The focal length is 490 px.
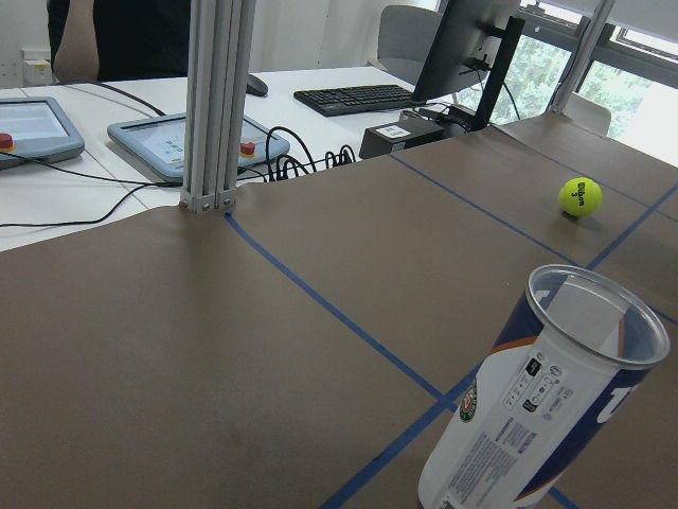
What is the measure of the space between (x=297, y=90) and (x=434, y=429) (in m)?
1.180

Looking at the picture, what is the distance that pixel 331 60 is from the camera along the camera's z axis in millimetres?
2443

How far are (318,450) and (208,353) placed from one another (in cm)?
13.5

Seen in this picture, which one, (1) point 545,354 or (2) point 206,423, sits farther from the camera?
(2) point 206,423

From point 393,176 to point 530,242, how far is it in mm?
248

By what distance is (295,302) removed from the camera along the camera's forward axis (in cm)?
53.4

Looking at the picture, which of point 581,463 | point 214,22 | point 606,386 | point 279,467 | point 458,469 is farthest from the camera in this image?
point 214,22

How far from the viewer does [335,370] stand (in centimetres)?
47.0

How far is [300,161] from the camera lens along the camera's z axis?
1.053 metres

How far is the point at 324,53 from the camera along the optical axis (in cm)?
239.0

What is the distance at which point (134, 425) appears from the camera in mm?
381

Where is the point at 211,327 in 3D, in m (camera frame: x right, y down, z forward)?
(-0.125, 0.069, 0.480)

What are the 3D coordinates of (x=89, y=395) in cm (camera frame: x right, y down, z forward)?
(-20.0, 11.1, 39.3)

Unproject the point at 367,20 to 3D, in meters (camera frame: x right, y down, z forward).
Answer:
(0.140, -1.179, 2.460)

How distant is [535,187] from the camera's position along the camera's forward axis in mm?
953

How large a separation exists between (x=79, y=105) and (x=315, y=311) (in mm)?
809

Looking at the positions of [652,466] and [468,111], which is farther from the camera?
[468,111]

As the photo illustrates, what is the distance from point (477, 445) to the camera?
0.305 meters

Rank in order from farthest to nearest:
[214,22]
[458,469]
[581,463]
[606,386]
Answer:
[214,22]
[581,463]
[458,469]
[606,386]

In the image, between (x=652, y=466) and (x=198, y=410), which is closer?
(x=198, y=410)

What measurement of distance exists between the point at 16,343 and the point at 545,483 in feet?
1.383

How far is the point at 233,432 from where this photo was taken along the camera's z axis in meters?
0.396

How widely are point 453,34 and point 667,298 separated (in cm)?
69.8
